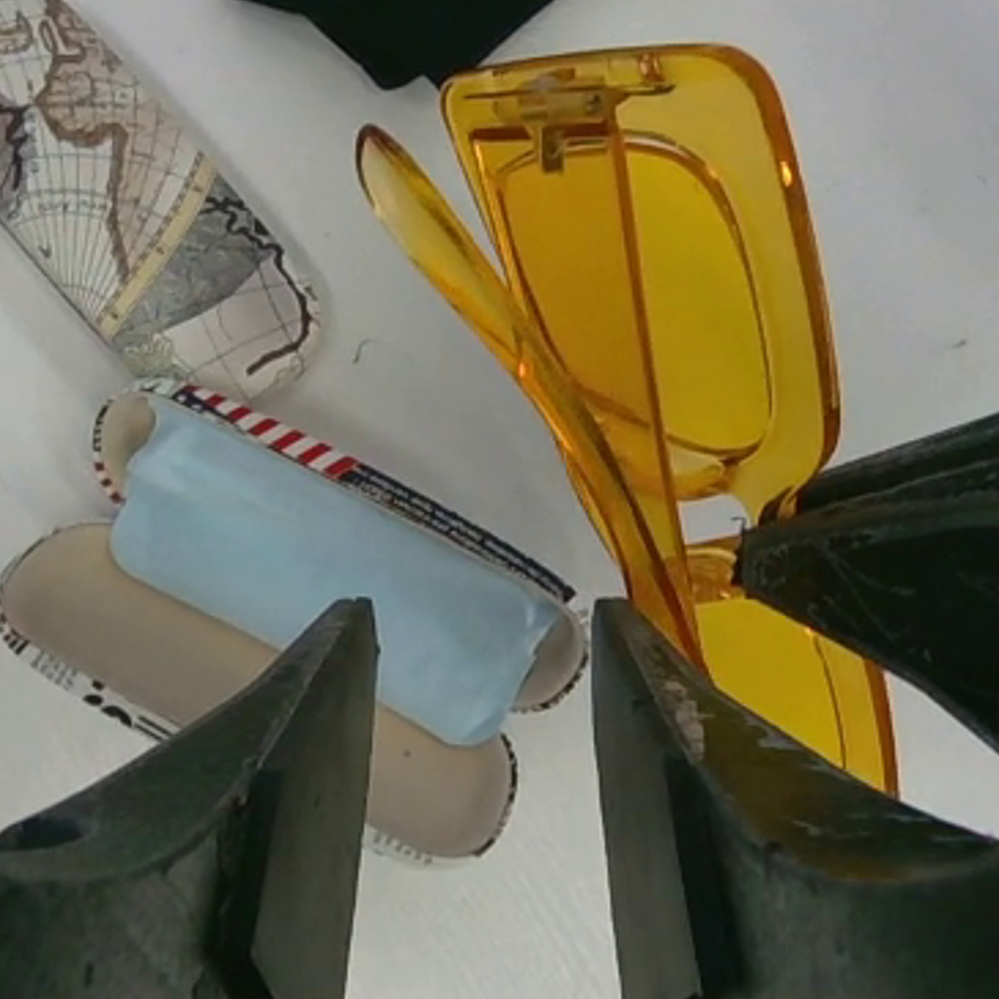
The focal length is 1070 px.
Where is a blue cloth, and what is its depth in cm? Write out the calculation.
Position in the image: (225, 526)
Opposite edges: (129, 473), (523, 681)
Apparent span = √((523 - 129)² + (681 - 473)²) = 446 px
Physical span ≈ 13.4 cm
Depth = focal length × physical span / apparent span = 1070 × 13.4 / 446 = 32.1 cm
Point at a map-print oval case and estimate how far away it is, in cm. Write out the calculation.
Position in the image: (75, 154)
Opposite edges: (37, 263), (187, 135)
Apparent span = √((187 - 37)² + (263 - 135)²) = 197 px
Physical span ≈ 6.0 cm
Depth = focal length × physical span / apparent span = 1070 × 6.0 / 197 = 32.6 cm
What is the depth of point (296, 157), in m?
0.361
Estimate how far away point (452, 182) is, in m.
0.364
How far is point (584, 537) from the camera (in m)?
0.353
